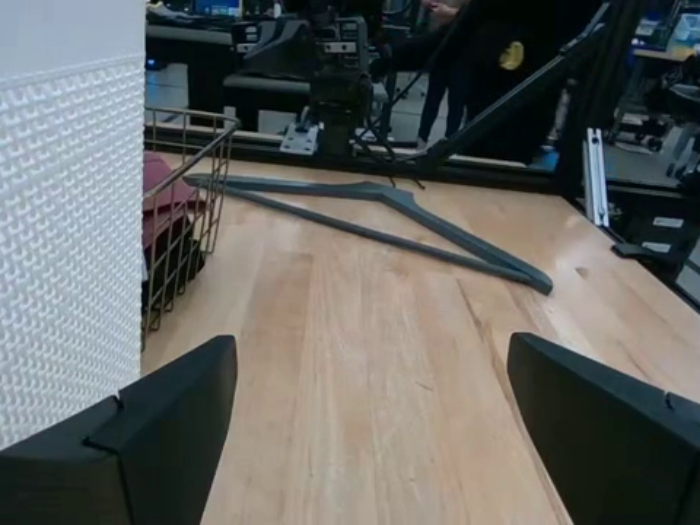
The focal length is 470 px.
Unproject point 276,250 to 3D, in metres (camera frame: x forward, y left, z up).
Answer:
(0.471, 0.074, 0.012)

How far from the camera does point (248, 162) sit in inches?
27.80

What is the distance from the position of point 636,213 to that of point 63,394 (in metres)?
0.836

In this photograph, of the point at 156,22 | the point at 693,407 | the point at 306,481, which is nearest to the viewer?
the point at 693,407

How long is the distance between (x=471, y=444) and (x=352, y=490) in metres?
0.084

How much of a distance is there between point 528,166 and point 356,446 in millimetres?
647

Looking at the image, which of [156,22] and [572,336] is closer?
[572,336]

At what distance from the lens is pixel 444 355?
36.0cm

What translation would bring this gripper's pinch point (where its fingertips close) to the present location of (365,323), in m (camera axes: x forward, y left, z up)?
(0.272, -0.007, -0.029)

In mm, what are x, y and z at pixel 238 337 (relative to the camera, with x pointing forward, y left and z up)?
(343, 82, -55)

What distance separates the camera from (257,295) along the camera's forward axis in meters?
0.395

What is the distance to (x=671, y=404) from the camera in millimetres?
72

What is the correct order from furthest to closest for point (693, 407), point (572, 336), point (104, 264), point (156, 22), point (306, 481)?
1. point (156, 22)
2. point (572, 336)
3. point (306, 481)
4. point (104, 264)
5. point (693, 407)

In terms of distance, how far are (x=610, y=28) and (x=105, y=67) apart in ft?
2.324

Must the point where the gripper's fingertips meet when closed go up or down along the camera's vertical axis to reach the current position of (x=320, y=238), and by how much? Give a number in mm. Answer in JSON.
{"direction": "up", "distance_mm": 46}

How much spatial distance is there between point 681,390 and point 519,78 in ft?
1.899

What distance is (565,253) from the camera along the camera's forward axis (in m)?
0.557

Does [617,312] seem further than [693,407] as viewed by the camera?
Yes

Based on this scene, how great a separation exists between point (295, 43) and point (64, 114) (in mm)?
440

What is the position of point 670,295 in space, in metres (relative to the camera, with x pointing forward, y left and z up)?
(0.497, -0.328, -0.034)

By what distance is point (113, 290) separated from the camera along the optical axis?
0.612ft

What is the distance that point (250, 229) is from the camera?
50.5 cm

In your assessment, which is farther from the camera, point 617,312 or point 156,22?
point 156,22

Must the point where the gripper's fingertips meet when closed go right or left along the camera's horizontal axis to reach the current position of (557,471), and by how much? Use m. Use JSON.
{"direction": "right", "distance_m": 0.034}

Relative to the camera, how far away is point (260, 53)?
1.659 ft

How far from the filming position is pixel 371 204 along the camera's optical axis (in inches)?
24.19

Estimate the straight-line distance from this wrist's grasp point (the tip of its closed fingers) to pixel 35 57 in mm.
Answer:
108
